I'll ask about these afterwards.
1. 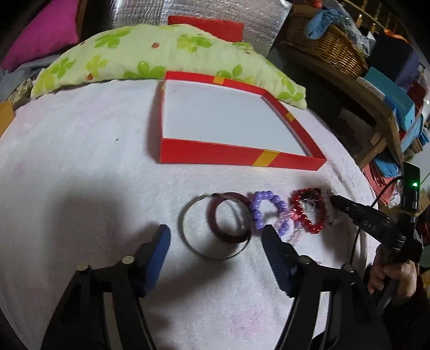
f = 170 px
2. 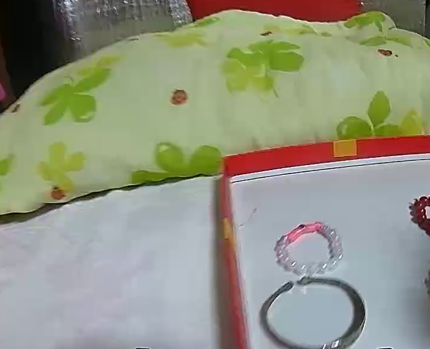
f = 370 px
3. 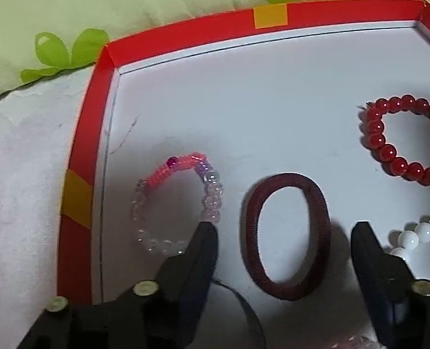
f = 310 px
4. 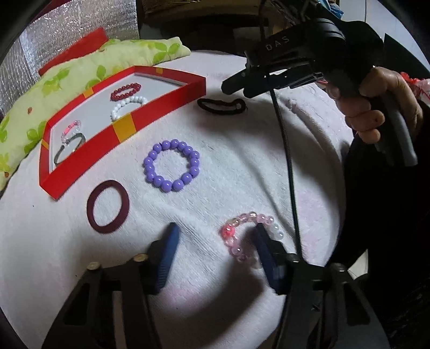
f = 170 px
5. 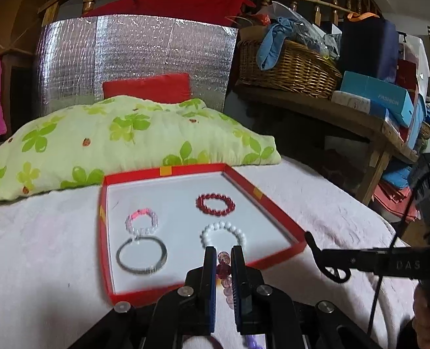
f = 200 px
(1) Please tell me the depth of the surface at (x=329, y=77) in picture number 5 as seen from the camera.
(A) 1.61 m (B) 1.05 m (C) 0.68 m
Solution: (C)
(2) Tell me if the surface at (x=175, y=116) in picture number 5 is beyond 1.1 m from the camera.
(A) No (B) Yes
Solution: (A)
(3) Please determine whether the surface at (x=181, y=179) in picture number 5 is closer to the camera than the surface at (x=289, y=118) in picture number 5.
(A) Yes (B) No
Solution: (A)
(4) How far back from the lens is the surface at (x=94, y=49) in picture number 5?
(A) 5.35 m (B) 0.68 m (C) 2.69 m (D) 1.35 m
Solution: (B)
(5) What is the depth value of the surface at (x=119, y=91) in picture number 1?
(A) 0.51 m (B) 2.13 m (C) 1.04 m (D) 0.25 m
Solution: (D)
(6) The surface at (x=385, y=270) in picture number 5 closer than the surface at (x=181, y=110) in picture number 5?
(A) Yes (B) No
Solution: (A)
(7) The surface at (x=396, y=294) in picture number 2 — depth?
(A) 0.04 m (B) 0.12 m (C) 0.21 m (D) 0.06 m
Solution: (C)
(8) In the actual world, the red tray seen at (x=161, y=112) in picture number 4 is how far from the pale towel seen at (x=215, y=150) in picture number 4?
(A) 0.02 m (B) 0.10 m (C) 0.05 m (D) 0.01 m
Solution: (B)
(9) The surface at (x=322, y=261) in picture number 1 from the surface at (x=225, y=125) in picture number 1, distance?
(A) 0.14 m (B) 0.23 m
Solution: (B)
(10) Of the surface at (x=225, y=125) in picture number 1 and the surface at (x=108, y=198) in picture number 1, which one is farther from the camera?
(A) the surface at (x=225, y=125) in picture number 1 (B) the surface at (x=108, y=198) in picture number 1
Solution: (A)
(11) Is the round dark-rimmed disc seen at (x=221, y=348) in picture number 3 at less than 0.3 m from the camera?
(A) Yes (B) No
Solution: (A)
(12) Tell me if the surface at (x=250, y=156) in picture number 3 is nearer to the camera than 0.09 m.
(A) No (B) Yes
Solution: (A)
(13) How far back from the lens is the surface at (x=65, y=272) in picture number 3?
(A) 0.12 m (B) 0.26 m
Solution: (A)
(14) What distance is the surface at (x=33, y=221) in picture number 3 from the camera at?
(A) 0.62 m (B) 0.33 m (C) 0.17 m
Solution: (C)
